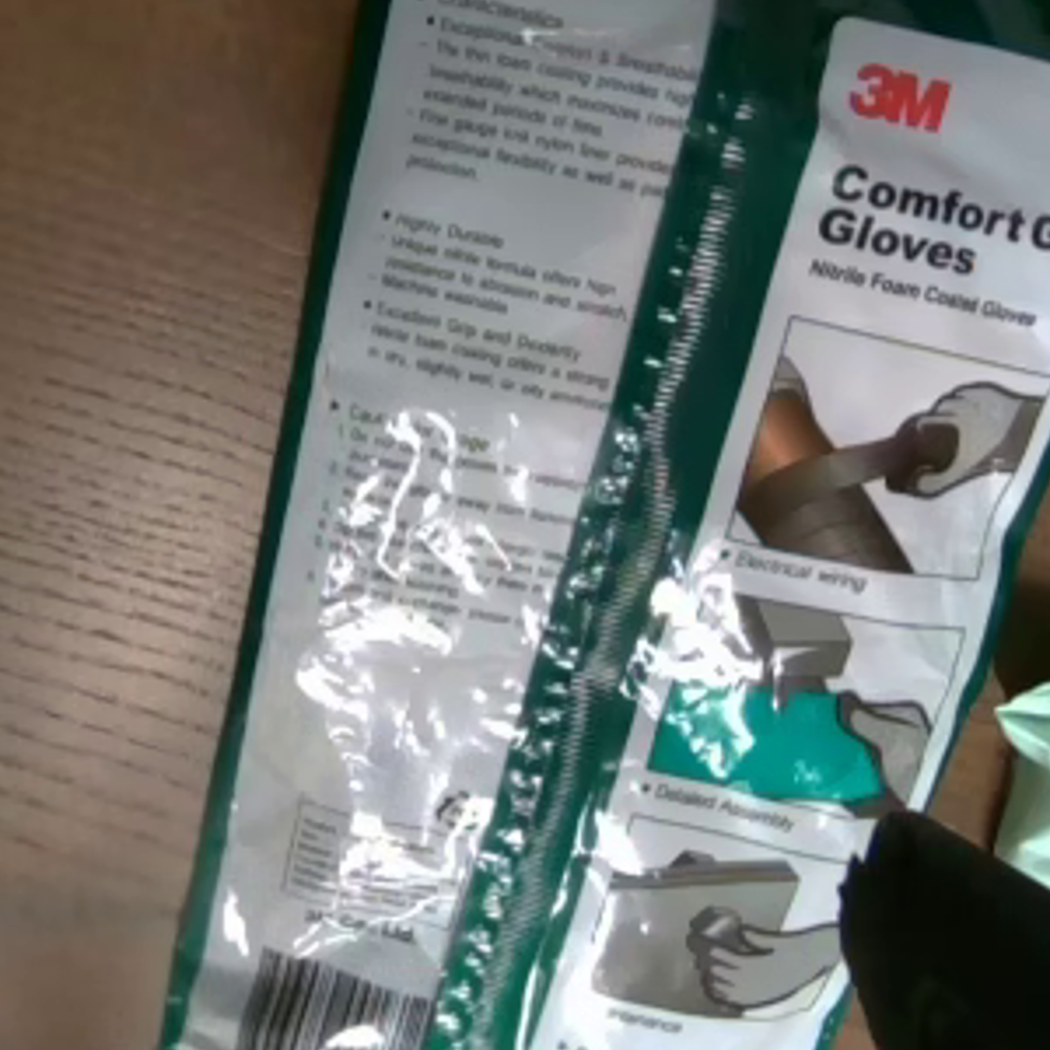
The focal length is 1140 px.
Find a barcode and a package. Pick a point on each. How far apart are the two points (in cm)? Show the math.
Barcode: at (327, 1030), depth: about 22.9 cm
Package: at (785, 85), depth: about 17.7 cm
Gap in the image plane: about 18.8 cm
Depth gap = 22.9 - 17.7 = 5.2 cm
Distance = sqrt(gap in the image plane^2 + depth gap^2) = sqrt(18.8^2 + 5.2^2) = 19.5 cm
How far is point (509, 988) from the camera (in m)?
0.220
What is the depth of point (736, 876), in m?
0.211
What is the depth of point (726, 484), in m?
0.192
